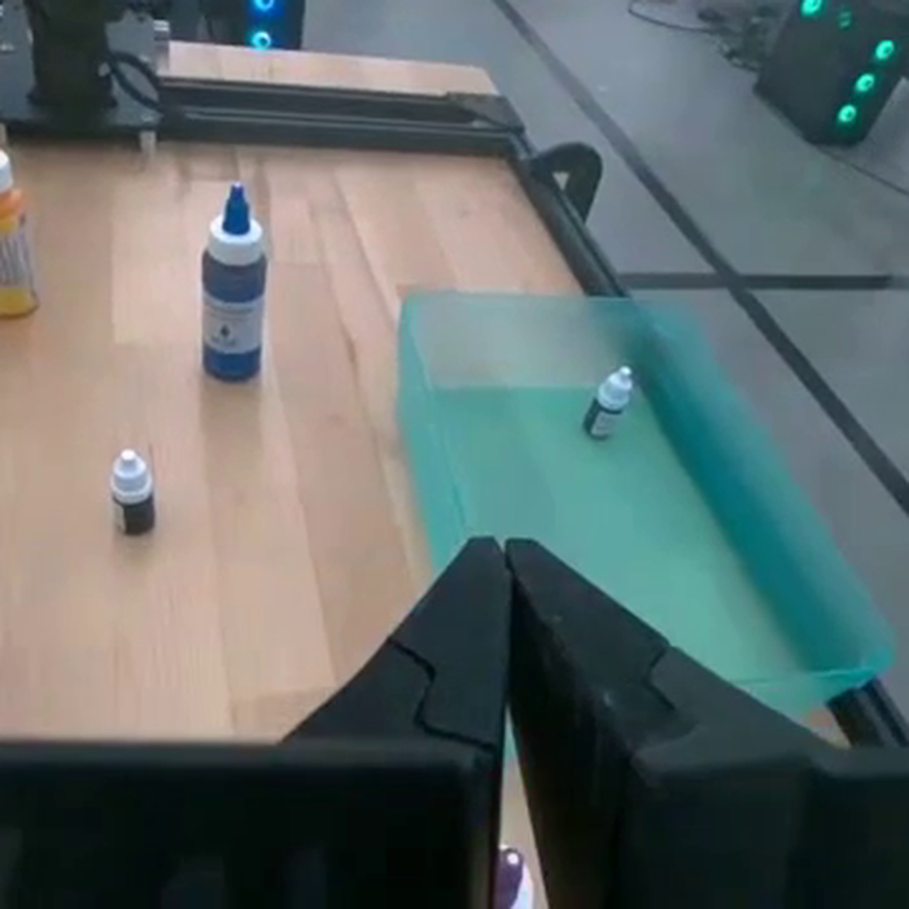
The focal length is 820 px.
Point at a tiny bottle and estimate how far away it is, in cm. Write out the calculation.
Position in the image: (614, 392)
Edge pixels: (593, 434), (627, 367)
Span in the image = √((627 − 593)² + (434 − 367)²) = 75 px
True span ≈ 4.6 cm
Depth = focal length × true span ÷ span in the image = 820 × 4.6 ÷ 75 = 50.3 cm
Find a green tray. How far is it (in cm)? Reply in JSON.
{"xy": [665, 506], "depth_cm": 48.2}
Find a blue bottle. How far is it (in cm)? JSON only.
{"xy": [233, 256], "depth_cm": 42.7}
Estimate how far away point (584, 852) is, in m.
0.076
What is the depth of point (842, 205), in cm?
294.9
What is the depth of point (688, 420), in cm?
50.4
